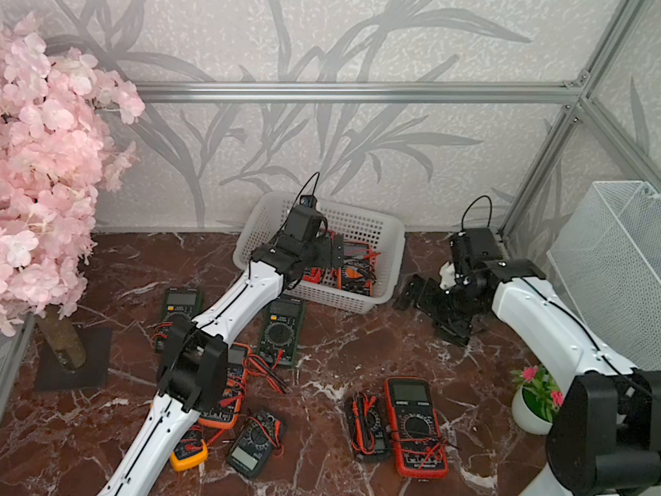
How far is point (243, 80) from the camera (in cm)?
96.7
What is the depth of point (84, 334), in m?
1.045
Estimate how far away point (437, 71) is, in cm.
96.0
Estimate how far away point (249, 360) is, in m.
0.933
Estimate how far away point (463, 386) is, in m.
0.964
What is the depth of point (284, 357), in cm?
97.3
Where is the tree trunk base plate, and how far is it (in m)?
(94, 369), 0.977 m
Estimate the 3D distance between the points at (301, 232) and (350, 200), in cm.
40.3
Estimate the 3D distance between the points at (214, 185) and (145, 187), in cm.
16.9
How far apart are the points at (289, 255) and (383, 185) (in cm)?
46.6
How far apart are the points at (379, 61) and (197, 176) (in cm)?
47.5
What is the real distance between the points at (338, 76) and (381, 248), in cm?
41.4
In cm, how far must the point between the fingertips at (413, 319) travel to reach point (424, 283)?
10.6
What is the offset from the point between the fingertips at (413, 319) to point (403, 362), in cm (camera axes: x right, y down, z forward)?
0.7, 9.9, 8.8
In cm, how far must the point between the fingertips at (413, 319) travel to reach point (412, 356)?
13.5
